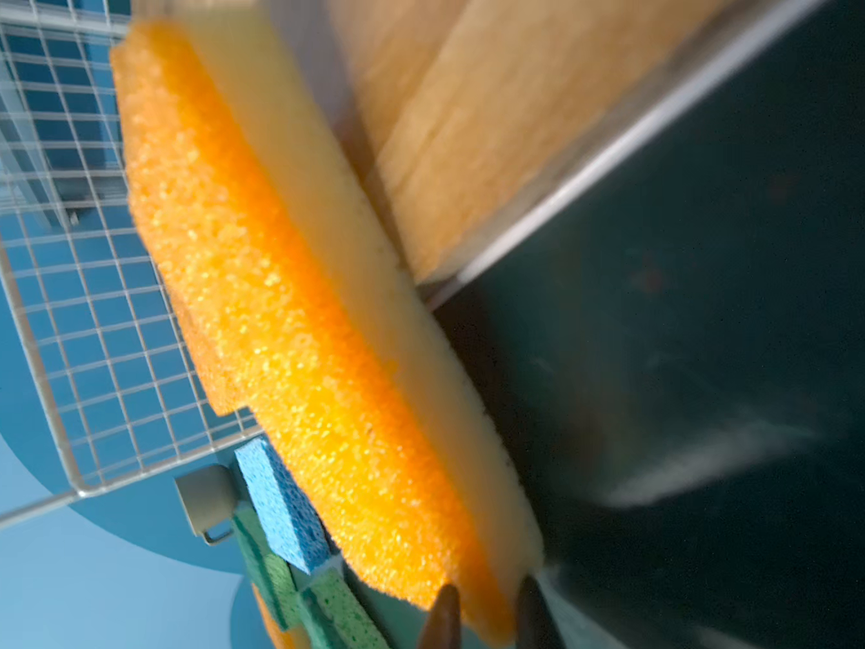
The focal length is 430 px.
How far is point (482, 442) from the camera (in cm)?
8.4
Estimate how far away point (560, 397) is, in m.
0.08
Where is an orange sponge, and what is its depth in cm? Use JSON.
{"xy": [277, 259], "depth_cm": 7.3}
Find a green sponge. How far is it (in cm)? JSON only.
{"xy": [268, 568], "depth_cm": 36.6}
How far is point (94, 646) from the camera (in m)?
0.56
